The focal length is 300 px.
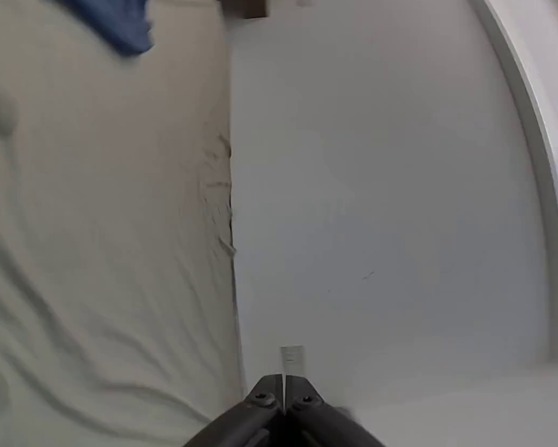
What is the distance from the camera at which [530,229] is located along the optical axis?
1.40m

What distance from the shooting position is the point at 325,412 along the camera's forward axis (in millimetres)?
76

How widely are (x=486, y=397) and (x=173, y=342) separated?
1663mm

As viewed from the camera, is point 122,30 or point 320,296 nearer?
point 122,30

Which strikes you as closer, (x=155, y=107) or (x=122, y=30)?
(x=122, y=30)

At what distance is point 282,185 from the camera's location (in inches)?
58.71

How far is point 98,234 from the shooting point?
34.9 cm

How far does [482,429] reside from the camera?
957mm

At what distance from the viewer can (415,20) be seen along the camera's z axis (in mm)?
1695

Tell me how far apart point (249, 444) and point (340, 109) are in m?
1.68

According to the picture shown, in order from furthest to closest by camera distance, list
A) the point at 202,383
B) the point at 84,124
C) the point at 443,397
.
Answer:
the point at 443,397
the point at 202,383
the point at 84,124

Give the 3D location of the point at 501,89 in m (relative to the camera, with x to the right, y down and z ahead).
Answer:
(1.495, -0.952, 1.588)

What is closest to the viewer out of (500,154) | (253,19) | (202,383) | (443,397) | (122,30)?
(122,30)

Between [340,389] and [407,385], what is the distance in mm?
342

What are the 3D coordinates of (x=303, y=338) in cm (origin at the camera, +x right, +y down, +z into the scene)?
(11.2, 53.5, 134.8)

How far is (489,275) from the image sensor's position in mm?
1364

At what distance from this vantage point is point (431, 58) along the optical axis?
64.12 inches

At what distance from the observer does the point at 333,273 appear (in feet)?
4.60

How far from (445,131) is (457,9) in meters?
1.25

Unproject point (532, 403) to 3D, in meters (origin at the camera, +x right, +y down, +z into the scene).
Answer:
(1.347, 0.915, 1.035)

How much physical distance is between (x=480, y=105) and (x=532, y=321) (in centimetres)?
134.4

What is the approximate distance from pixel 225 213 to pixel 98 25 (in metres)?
0.87

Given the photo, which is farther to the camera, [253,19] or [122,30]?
[253,19]
